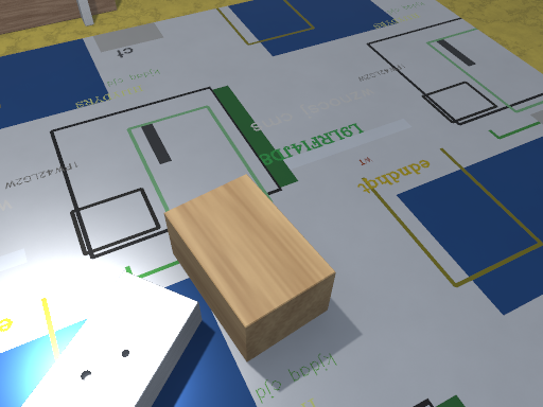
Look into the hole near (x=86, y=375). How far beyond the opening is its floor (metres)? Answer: 0.004 metres
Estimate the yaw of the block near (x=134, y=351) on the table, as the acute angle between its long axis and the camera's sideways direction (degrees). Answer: 66°
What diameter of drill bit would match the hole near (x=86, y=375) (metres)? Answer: 0.006 metres
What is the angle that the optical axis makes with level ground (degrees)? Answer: 49°
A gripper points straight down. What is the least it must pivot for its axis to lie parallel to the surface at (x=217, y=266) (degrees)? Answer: 90°
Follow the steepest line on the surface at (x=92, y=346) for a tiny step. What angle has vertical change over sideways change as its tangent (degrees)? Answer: 0°
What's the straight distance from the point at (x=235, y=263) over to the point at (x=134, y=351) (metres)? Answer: 0.077 metres
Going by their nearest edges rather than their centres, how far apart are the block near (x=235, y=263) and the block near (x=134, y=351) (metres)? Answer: 0.009 metres
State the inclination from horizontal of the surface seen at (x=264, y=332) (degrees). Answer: 90°
